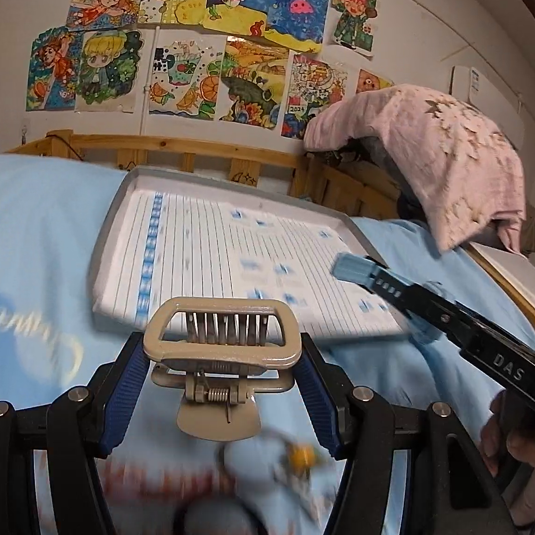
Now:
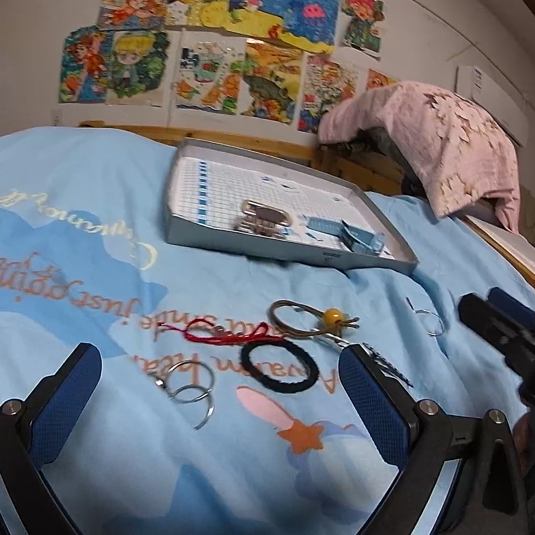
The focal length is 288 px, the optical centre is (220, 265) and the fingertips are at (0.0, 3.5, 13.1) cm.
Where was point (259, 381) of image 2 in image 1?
out of view
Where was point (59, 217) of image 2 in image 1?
out of view
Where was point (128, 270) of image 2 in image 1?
[43, 389]
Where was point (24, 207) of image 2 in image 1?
out of view
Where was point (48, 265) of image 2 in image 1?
out of view
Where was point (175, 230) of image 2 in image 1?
[101, 319]
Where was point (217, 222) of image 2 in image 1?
[164, 291]
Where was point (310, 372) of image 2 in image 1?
out of view
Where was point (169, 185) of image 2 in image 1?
[102, 246]
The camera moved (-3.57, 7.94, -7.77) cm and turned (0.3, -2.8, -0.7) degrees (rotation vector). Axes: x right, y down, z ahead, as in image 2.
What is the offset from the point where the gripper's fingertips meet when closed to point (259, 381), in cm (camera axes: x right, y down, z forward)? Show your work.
In image 1: out of view, so can't triangulate
Depth ≈ 16.3 cm
Right of the camera ≈ 2.3 cm
Down from the camera ≈ 7.0 cm
Offset = (right, down, depth) − fingertips = (2.3, 7.0, 16.3) − (0.0, 3.5, 13.1) = (2.3, 3.5, 3.2) cm
Would closing now pinch that exact spot? no
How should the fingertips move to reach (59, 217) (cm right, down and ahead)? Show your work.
In image 1: out of view, so can't triangulate
Depth ≈ 24.6 cm
Right of the camera ≈ -15.7 cm
Down from the camera ≈ -4.7 cm
Offset = (right, down, depth) − fingertips = (-15.7, -4.7, 24.6) − (0.0, 3.5, 13.1) = (-15.7, -8.2, 11.5) cm
Would closing now pinch that exact spot? no
